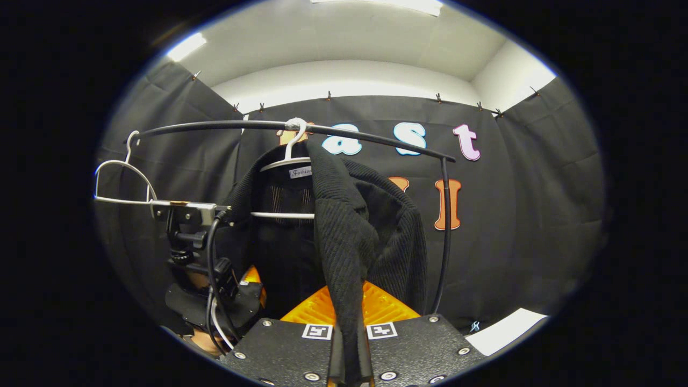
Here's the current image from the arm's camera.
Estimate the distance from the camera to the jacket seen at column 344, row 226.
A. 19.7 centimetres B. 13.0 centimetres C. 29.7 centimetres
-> B
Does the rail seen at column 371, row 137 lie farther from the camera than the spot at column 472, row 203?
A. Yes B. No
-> B
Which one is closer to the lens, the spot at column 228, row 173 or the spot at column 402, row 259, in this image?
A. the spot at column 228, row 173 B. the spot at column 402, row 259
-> B
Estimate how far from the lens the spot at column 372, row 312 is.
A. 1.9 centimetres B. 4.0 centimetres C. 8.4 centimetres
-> C
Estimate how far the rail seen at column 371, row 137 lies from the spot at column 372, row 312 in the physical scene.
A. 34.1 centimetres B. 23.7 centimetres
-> A
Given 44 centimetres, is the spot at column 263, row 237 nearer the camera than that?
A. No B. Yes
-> B
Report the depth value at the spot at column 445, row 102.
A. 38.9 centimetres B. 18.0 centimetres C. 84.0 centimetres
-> C
